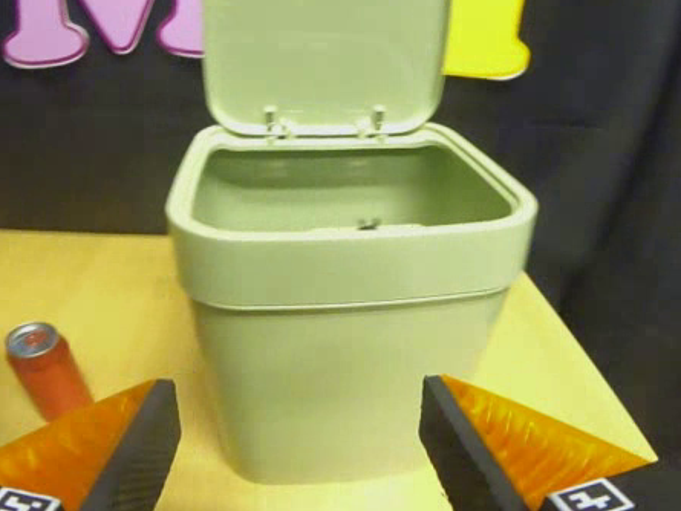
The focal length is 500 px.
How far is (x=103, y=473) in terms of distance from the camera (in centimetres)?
9.1

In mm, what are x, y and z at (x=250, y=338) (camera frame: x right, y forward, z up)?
(-49, 269, -54)

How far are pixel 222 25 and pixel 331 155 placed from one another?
0.153 metres

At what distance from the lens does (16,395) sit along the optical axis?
17.31 inches

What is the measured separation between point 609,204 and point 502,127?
11.17 inches

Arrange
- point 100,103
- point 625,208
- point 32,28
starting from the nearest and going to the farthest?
point 32,28 < point 100,103 < point 625,208

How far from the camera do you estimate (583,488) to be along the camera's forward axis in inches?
3.11

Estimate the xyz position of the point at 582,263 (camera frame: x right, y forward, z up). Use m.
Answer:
(0.444, 0.830, -0.033)

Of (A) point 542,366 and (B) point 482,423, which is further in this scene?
(A) point 542,366

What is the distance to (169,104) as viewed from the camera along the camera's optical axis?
0.556m

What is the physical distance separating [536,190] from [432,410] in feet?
2.172

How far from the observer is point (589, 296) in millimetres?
819

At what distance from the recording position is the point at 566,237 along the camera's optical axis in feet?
2.609

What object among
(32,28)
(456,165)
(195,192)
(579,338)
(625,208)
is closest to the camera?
(195,192)

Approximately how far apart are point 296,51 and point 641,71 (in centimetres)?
54.9

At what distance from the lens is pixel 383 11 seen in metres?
0.330

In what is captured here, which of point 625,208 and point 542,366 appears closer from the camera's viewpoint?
point 542,366

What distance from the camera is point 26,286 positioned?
61.2cm

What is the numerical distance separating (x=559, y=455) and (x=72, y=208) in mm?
767

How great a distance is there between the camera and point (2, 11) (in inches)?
16.28

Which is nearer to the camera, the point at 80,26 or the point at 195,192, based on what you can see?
the point at 195,192

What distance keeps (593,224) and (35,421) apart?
0.868 metres

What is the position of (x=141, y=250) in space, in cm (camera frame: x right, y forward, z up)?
(-31.1, 73.3, 0.3)
